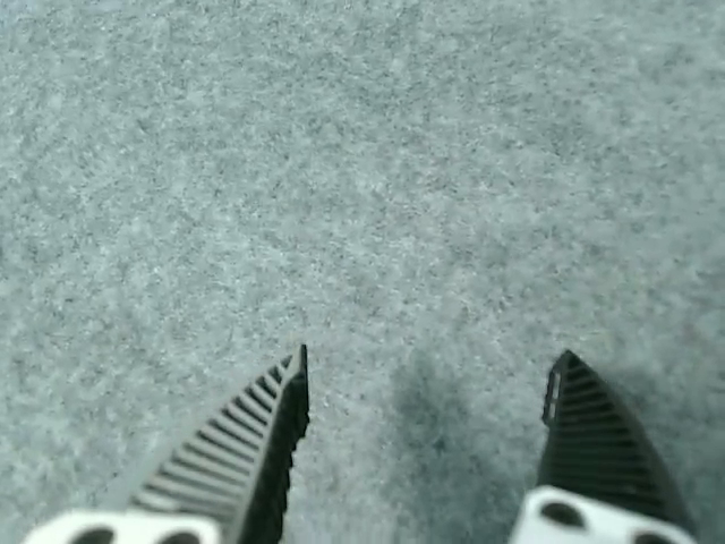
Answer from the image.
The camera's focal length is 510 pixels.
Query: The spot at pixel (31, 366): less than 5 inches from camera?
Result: no
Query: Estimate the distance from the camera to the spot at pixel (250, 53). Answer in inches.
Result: about 8.8 inches
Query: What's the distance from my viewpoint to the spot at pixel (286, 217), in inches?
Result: about 7.4 inches
